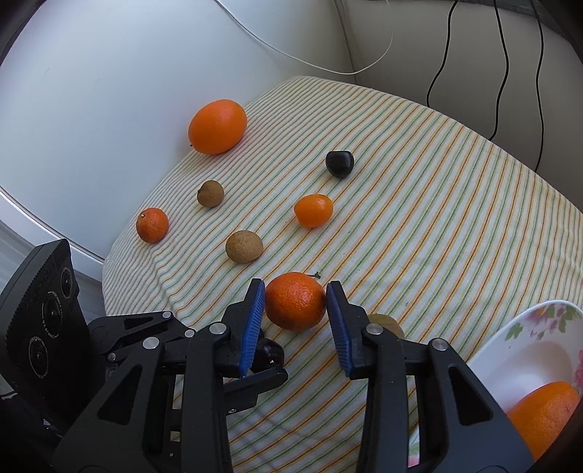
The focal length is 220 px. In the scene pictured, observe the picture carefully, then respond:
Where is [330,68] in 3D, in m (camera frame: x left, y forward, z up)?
(-0.073, 0.353, 0.317)

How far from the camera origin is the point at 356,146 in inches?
7.61

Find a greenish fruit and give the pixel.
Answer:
(386, 322)

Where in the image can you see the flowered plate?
(528, 328)

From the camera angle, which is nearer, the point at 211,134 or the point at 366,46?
the point at 211,134

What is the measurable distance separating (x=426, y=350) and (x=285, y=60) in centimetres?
40.4

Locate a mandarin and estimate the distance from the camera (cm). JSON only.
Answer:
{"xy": [295, 302], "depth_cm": 11.5}

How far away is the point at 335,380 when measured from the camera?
11.1cm

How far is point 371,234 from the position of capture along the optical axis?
15.1cm

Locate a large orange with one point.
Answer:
[543, 418]

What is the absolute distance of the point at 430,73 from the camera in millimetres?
243

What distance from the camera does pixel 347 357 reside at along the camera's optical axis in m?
0.068

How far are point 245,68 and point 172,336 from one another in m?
0.346

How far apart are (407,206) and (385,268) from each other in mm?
52

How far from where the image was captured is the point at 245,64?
26.5cm

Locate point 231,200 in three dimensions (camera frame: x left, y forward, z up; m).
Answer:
(0.060, 0.213, 0.029)

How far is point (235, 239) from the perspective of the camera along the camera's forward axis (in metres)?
0.162

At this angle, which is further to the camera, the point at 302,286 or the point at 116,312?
the point at 116,312

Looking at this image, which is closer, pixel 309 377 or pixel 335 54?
pixel 309 377

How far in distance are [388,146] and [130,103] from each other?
306mm

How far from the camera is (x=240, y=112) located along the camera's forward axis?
23.7cm
